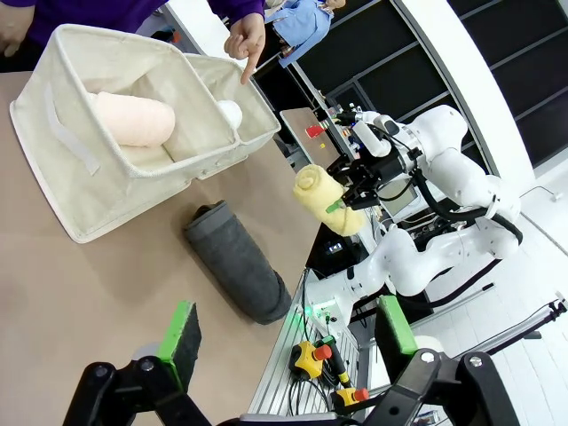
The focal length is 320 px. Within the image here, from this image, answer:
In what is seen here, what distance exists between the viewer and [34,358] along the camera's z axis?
213 millimetres

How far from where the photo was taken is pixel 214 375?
0.40m

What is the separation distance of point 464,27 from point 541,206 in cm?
263.3

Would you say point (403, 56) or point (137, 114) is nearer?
point (137, 114)

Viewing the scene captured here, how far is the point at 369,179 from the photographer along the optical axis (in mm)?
609

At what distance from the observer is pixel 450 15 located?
3384 mm

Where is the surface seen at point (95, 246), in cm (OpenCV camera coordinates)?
(-22.5, 3.3, 34.0)

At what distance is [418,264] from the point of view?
877mm

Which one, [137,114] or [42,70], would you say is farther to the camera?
[137,114]

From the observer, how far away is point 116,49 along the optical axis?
370 mm

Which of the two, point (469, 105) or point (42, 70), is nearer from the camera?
point (42, 70)

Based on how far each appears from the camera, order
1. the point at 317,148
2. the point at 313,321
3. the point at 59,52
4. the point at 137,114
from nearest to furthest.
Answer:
the point at 59,52 < the point at 137,114 < the point at 313,321 < the point at 317,148

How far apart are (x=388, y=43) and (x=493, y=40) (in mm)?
1565

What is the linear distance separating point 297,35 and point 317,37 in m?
0.20

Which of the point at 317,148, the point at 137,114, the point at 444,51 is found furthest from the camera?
the point at 444,51

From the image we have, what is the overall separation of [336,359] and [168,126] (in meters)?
0.82

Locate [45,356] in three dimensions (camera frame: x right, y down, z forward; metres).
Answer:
(-0.224, 0.130, 0.225)

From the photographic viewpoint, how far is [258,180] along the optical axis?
33.12 inches

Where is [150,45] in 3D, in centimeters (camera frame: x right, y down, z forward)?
(-21.0, -27.3, 42.9)

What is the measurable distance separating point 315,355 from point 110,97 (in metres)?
0.74

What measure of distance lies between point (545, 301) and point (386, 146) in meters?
2.89

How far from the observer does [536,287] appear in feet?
7.88

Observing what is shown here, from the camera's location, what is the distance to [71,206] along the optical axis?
1.025 feet
